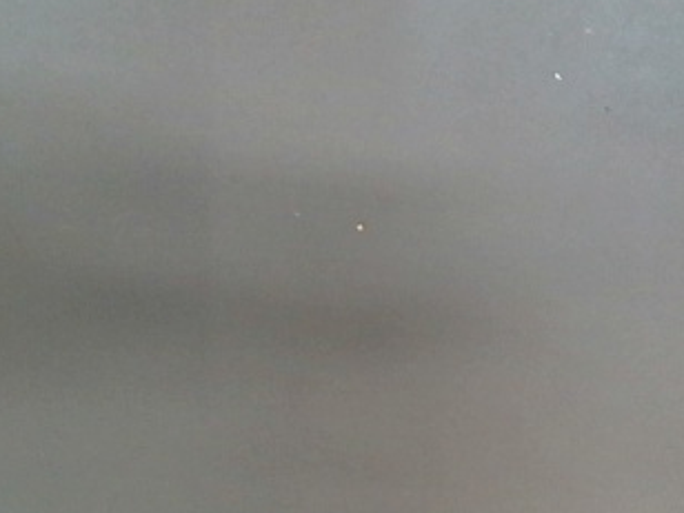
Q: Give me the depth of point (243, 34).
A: 60.7 cm.
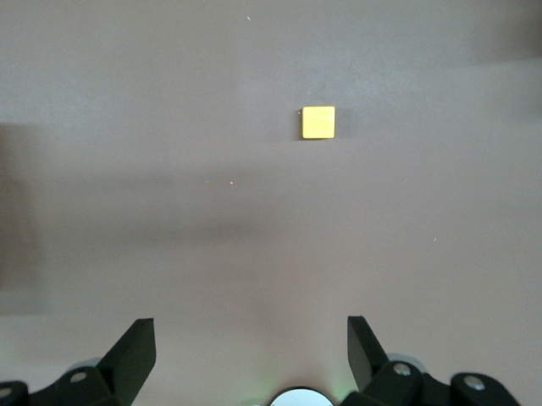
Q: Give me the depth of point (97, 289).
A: 67.3 cm.
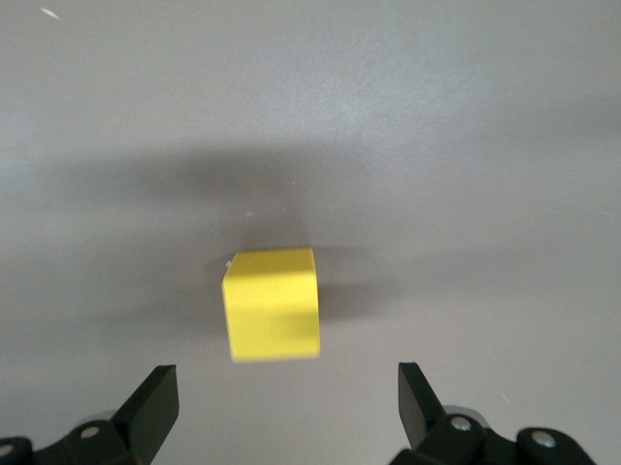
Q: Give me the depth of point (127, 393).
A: 26.5 cm.
